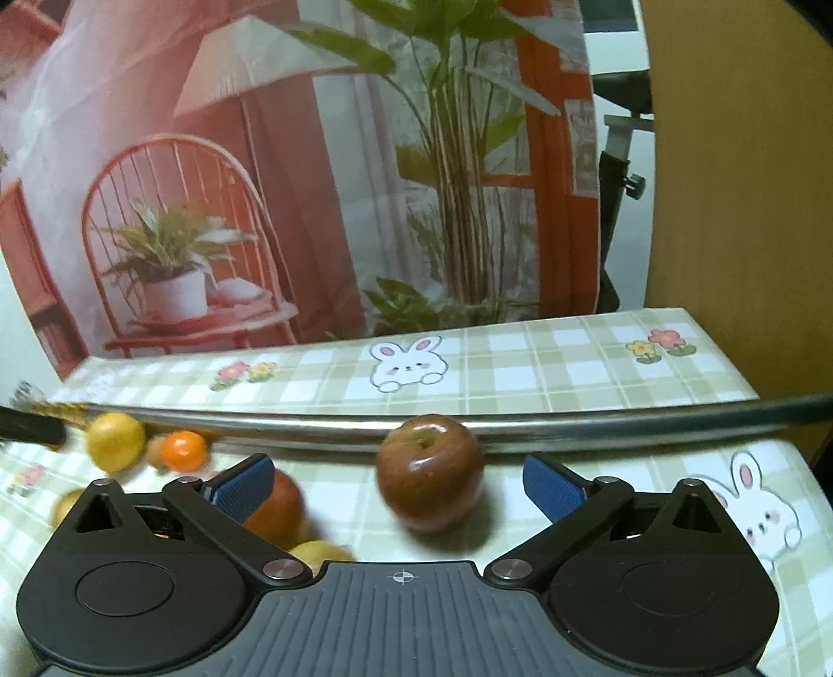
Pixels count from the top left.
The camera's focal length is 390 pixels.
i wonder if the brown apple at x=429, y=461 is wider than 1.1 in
Yes.

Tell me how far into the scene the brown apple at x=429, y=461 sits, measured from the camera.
Around 7.7 in.

